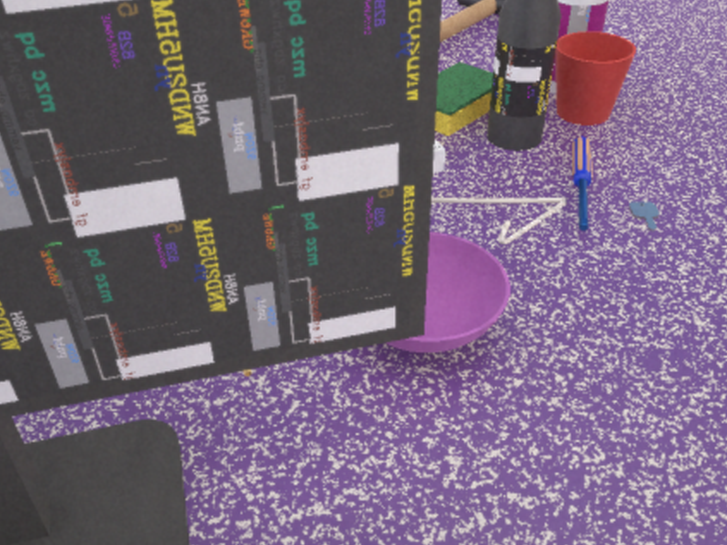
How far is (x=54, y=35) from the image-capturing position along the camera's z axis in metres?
0.265

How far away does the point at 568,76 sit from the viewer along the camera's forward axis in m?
0.824

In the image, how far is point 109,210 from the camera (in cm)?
31.5

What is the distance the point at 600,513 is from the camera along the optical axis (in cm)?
47.6

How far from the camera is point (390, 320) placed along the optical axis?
400mm

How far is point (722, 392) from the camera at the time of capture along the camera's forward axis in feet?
1.806

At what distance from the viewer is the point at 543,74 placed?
76.5 cm

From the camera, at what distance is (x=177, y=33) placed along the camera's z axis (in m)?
0.277
